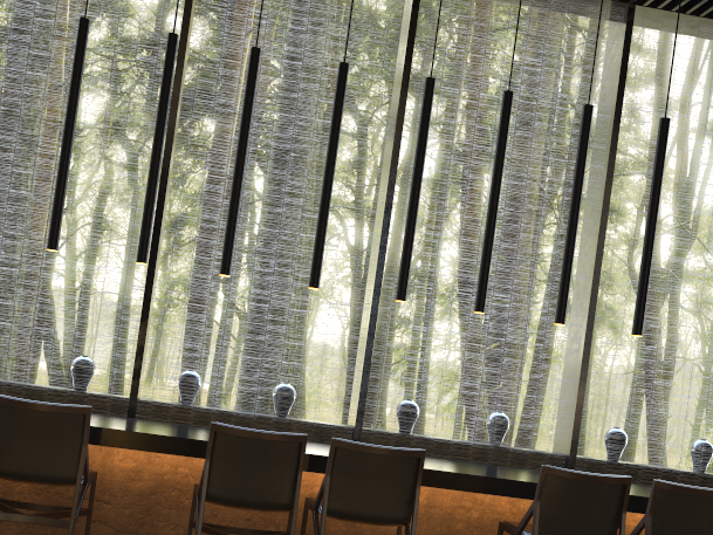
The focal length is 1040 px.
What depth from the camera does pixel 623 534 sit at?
5.03 metres

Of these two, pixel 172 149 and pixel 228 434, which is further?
pixel 172 149

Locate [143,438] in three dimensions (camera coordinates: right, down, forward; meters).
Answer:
(-1.08, 0.86, 5.15)

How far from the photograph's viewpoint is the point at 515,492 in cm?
542

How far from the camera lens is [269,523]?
18.2ft

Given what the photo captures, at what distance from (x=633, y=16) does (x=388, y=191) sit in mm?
2120

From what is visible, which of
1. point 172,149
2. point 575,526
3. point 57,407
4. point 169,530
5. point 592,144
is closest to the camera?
point 57,407

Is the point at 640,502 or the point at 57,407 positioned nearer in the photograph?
the point at 57,407

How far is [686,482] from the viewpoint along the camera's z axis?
724 cm

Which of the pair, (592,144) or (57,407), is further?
(592,144)

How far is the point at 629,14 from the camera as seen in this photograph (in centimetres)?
740

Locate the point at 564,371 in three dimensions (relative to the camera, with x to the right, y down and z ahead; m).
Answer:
(1.44, 0.72, 7.18)

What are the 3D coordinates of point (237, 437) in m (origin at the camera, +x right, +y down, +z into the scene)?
(-0.56, 0.79, 4.77)

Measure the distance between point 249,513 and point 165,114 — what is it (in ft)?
7.27

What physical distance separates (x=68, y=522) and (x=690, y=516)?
3006 millimetres

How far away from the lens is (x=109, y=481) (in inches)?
214

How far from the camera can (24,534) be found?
5339mm

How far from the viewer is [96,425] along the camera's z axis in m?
5.20

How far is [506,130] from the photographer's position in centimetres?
595

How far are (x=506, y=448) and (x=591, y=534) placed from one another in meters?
2.02

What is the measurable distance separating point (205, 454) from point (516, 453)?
8.79 ft

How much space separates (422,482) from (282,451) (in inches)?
35.8

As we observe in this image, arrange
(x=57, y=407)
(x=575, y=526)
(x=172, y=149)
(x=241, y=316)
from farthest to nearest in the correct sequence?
(x=241, y=316) > (x=172, y=149) > (x=575, y=526) > (x=57, y=407)
